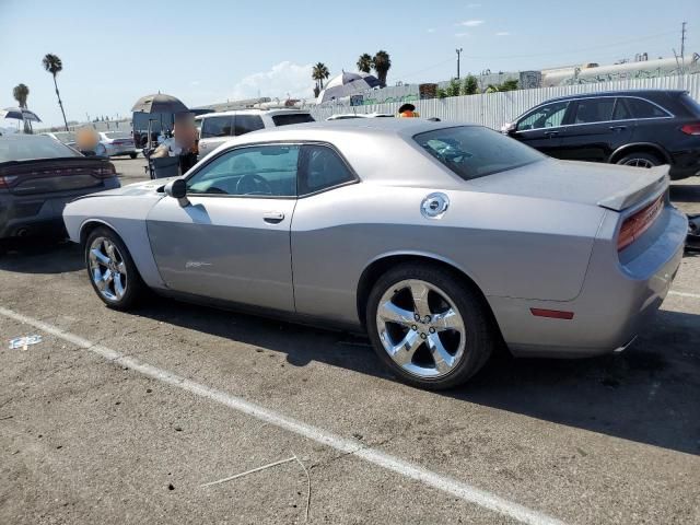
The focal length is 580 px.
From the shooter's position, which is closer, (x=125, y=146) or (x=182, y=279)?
(x=182, y=279)

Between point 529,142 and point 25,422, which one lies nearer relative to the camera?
point 25,422

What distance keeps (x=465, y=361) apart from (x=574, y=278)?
77 cm

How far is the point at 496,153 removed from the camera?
389cm

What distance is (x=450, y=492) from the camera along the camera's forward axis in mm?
2529

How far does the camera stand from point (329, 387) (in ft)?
11.7

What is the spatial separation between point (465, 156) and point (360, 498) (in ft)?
6.92

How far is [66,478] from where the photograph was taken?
2.83m

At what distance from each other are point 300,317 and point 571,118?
6.78 metres

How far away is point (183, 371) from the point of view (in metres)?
3.93

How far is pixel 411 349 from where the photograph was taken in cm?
341

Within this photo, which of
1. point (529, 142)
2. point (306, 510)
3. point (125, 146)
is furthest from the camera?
point (125, 146)

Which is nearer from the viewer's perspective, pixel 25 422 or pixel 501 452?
pixel 501 452

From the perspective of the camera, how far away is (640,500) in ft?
7.84

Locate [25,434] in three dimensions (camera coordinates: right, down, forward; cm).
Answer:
(-182, 97, 327)

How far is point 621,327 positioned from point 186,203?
3073 millimetres

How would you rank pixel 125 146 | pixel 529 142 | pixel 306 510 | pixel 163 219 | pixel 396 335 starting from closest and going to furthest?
pixel 306 510, pixel 396 335, pixel 163 219, pixel 529 142, pixel 125 146

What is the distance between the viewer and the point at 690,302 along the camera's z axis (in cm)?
450

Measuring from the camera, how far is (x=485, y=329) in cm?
314

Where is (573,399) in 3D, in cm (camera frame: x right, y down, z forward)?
(124, 76, 323)

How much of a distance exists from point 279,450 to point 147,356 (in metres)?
1.71

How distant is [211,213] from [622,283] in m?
2.73

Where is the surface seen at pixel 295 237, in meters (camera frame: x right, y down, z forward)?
(-0.34, -0.16, 3.69)
